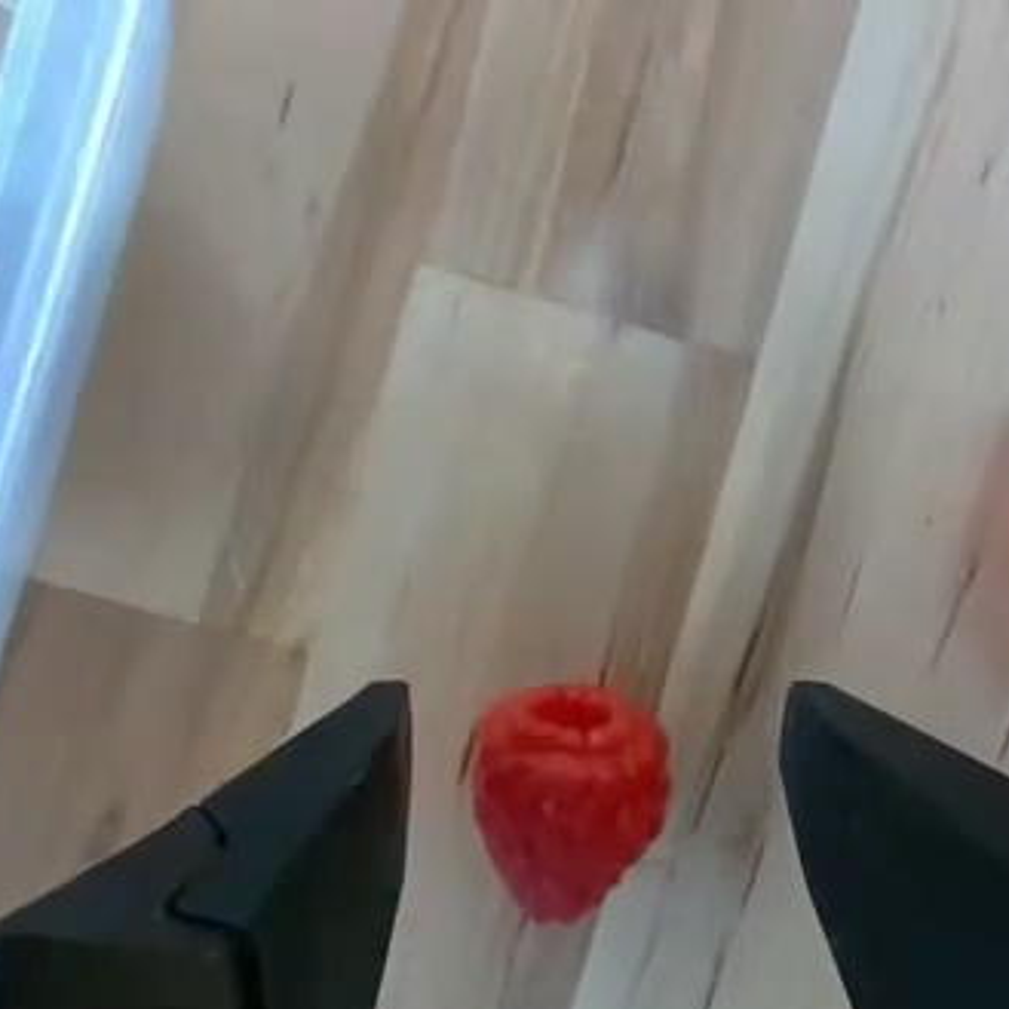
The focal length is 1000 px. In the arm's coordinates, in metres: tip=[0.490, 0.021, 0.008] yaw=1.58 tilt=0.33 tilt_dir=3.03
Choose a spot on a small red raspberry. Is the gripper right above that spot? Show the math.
Small red raspberry: at (565, 801)
Spot straight below the gripper: (614, 729)
Offset right in the image ≈ -0.006 m
Offset up in the image ≈ -0.008 m
Image right, in the arm's axes = (cos(yaw), sin(yaw)) = (cos(1.58), sin(1.58)) = (-0.009, 1.000)
Image up, in the arm's axes = (-sin(yaw), cos(yaw)) = (-1.000, -0.009)
Move = offset right · image right + offset up · image up = -0.006 · (-0.009, 1.000) + (-0.008) · (-1.000, -0.009) = (0.008, -0.006) m
Goal = tip + move = (0.490, 0.021) + (0.008, -0.006) = (0.498, 0.015) m
Length of the move = √(0.008² + (-0.006)²) = 0.010 m
Lined up (within 0.02 m)? 0.010 < 0.02, so yes
